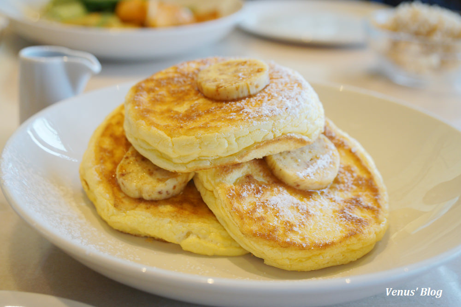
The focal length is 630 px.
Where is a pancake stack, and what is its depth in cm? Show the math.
Pixel: (236, 167)
Edge pixels: (96, 133), (386, 206)
Size in pixels = √((386 − 96)² + (206 − 133)²) = 299 px
Physical size ≈ 16.7 cm
Depth = focal length × physical size ÷ size in pixels = 630 × 16.7 ÷ 299 = 35.2 cm
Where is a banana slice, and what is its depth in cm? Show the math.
Pixel: (148, 178)
Edge pixels: (117, 169), (183, 188)
Size in pixels = √((183 − 117)² + (188 − 169)²) = 69 px
Physical size ≈ 3.9 cm
Depth = focal length × physical size ÷ size in pixels = 630 × 3.9 ÷ 69 = 35.6 cm
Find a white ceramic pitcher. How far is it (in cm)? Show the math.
Pixel: (51, 76)
Edge pixels: (19, 94), (92, 55)
Size in pixels = √((92 − 19)² + (94 − 55)²) = 83 px
Physical size ≈ 6.1 cm
Depth = focal length × physical size ÷ size in pixels = 630 × 6.1 ÷ 83 = 46.3 cm
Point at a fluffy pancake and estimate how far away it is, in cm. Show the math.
Pixel: (218, 122)
Edge pixels: (124, 122), (323, 115)
Size in pixels = √((323 − 124)² + (122 − 115)²) = 199 px
Physical size ≈ 11.0 cm
Depth = focal length × physical size ÷ size in pixels = 630 × 11.0 ÷ 199 = 34.8 cm
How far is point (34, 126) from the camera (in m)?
0.385
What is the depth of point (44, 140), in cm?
38.7
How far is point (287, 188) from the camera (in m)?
0.354
